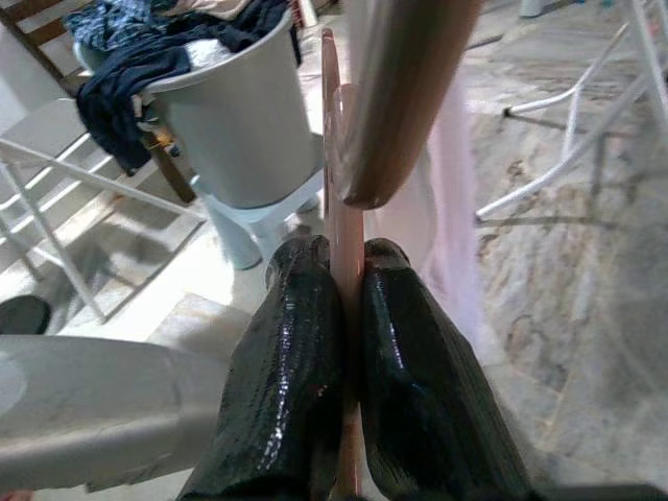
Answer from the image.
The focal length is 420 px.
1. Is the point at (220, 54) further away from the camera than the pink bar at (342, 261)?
Yes.
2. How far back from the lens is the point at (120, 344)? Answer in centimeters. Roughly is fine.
~31 cm.
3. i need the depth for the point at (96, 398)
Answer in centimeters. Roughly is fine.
~26 cm.
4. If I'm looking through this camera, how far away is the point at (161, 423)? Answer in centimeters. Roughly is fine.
~29 cm.
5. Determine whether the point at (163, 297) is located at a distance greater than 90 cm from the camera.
Yes.
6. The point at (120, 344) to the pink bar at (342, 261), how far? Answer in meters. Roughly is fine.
~0.30 m.
